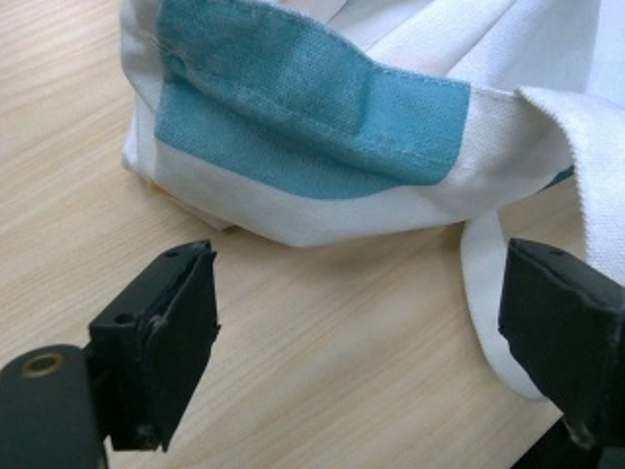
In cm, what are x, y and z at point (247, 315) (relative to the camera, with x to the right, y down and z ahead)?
(-2.6, 3.3, 17.3)

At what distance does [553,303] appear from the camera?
0.080 metres

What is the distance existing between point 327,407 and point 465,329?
64 mm

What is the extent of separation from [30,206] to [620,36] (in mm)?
294

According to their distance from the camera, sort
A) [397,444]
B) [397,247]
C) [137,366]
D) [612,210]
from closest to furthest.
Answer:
[137,366] → [612,210] → [397,444] → [397,247]

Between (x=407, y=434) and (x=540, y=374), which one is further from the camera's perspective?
(x=407, y=434)

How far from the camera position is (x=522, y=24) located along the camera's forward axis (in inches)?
6.36

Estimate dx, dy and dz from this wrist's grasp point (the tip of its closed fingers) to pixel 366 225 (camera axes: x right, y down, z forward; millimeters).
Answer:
(6, -11, 42)

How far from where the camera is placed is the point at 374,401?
0.161 metres

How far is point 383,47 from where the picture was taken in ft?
0.521

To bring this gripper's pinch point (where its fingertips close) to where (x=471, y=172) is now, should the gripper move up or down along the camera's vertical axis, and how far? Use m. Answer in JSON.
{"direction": "up", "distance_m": 0.028}

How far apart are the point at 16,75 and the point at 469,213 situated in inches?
8.99

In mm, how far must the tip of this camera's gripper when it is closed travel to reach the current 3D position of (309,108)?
47

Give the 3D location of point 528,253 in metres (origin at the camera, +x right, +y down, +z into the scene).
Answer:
(0.047, 0.004, 0.089)

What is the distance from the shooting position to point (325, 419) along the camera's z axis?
6.21 inches

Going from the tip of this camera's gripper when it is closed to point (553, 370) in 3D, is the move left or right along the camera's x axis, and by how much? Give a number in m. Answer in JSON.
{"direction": "right", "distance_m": 0.034}

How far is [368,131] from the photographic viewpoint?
129 mm

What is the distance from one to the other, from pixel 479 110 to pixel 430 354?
0.095 metres

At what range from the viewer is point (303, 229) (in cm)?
15.6

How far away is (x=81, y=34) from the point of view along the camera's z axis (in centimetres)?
22.8

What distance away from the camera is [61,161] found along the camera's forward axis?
197 millimetres

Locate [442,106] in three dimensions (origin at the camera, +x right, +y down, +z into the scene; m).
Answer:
(0.040, -0.040, 0.129)

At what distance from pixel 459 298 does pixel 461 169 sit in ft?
0.209

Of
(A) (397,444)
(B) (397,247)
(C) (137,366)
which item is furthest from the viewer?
(B) (397,247)

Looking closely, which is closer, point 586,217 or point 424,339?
point 586,217

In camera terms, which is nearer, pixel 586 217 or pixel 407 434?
pixel 586 217
